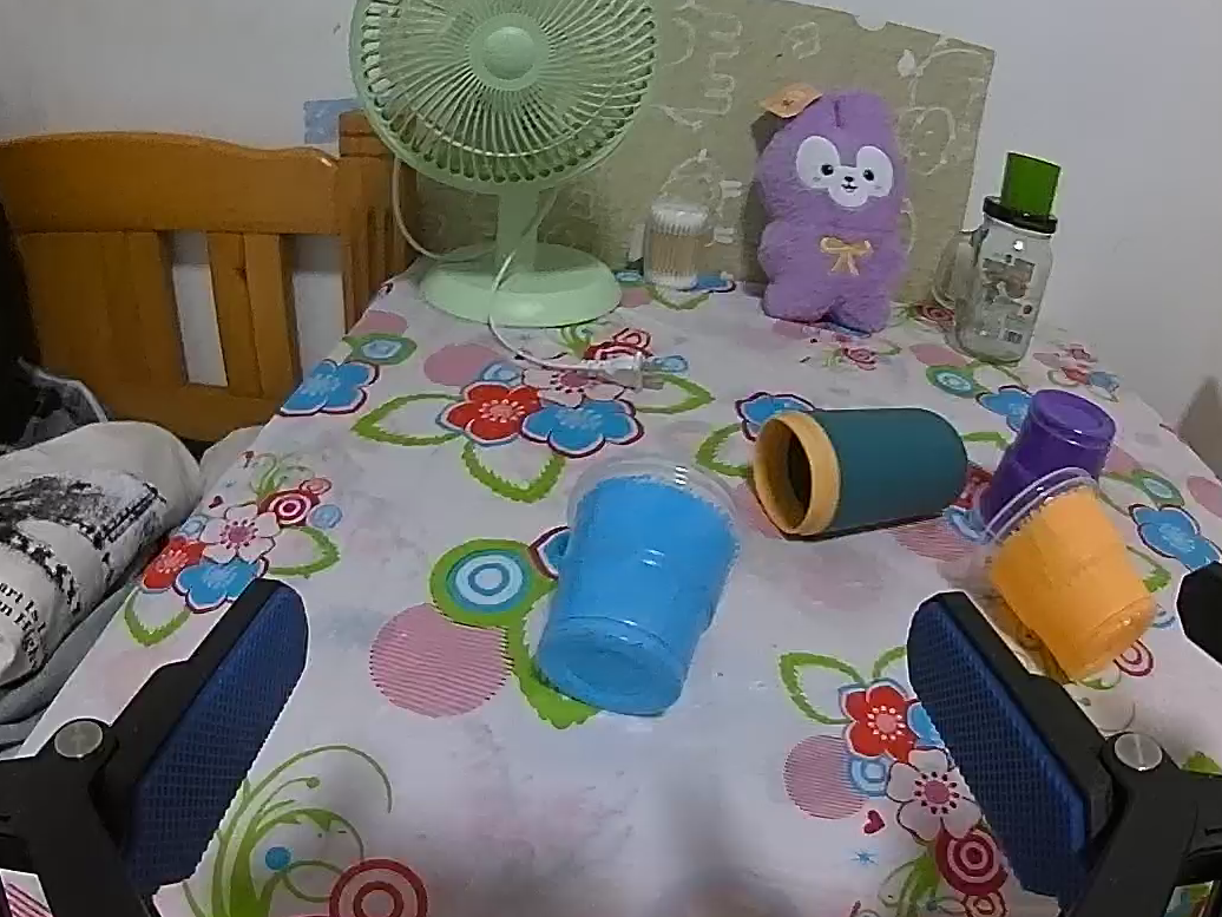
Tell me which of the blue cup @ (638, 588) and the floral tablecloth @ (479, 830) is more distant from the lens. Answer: The blue cup
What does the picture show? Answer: A gripper reaches over a table with a floral cloth, holding several cups, a glass jar, a plush toy and a fan.
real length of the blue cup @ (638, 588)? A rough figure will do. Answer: 10 centimeters
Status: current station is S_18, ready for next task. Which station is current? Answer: S_18
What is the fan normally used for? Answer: It is used to blow air and keep people cool.
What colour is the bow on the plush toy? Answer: Yellow.
